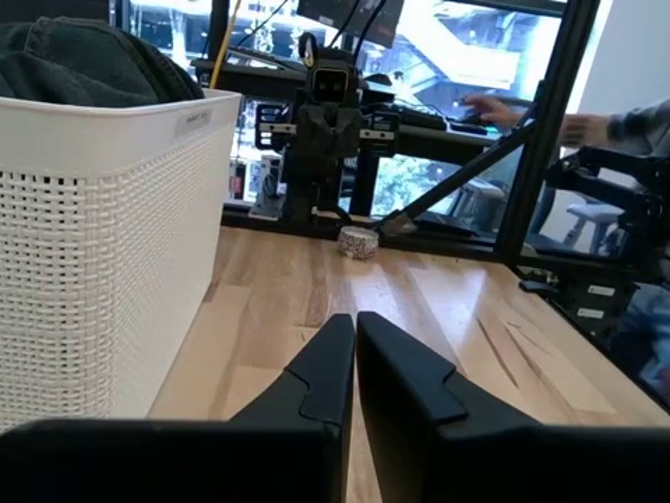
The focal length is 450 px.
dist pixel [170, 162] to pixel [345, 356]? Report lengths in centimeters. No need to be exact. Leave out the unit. 21
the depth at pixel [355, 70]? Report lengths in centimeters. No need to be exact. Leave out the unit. 59
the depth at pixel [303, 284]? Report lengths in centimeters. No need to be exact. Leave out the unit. 61
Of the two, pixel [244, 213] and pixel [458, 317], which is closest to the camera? pixel [458, 317]
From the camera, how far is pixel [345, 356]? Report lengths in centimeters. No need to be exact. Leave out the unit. 8
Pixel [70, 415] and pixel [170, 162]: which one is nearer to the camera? pixel [70, 415]
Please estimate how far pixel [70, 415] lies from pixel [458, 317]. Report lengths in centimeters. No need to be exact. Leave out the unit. 49
